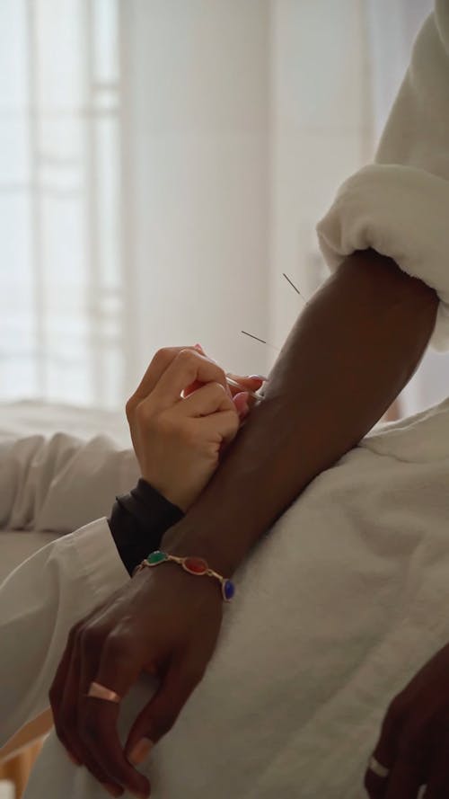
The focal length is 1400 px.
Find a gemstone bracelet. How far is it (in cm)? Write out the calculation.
Pixel: (189, 567)
Opposite edges: (148, 555), (233, 585)
Size in pixels = sqrt((233 - 148)^2 + (585 - 555)^2) = 90 px
Actual size: about 6.1 cm
Depth = focal length * actual size / size in pixels = 1400 * 6.1 / 90 = 94.9 cm
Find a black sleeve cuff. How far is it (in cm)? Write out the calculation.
Pixel: (141, 523)
Opposite edges: (125, 567), (154, 489)
Size in pixels = sqrt((154 - 125)^2 + (567 - 489)^2) = 83 px
Actual size: about 6.1 cm
Depth = focal length * actual size / size in pixels = 1400 * 6.1 / 83 = 102.9 cm
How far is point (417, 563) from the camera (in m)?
0.937
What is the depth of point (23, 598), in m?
1.025
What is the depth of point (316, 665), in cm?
92.1
